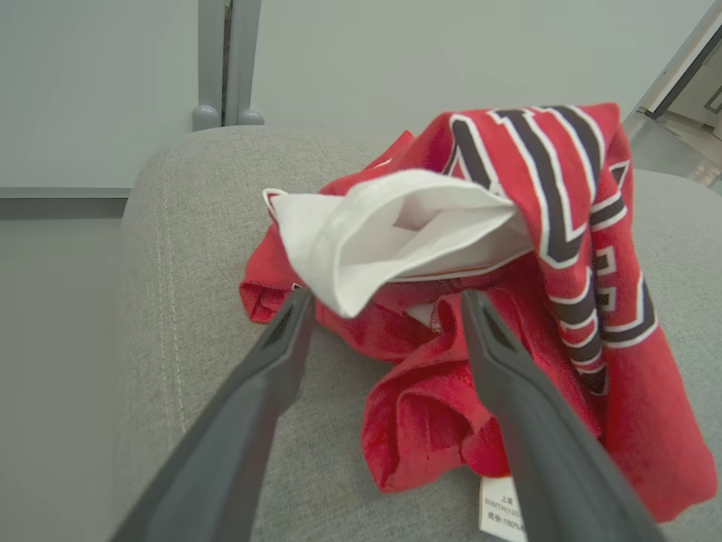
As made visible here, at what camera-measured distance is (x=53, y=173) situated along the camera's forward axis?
582mm

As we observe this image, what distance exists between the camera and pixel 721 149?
3352mm

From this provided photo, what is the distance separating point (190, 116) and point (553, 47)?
70.4 centimetres

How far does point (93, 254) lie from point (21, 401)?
0.813 ft

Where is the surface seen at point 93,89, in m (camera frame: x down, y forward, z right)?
(-0.255, 0.519, -0.376)

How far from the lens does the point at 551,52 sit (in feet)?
2.387

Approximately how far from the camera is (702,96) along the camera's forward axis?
351.9cm

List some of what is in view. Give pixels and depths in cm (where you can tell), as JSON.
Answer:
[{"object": "seat", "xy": [194, 263], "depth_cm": 24.2}, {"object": "white tag", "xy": [502, 512], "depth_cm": 16.5}, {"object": "clothing", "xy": [554, 226]}]

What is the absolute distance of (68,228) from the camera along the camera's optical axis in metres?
0.622

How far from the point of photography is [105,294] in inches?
22.20

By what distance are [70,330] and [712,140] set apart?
5.033 metres

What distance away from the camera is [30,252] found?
1.876 ft

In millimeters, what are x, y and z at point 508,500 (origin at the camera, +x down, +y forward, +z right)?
(107, 168, 69)

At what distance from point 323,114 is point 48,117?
0.412 metres

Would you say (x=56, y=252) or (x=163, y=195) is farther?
(x=56, y=252)

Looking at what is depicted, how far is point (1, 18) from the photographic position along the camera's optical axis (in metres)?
0.427

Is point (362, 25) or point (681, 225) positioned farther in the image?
point (362, 25)
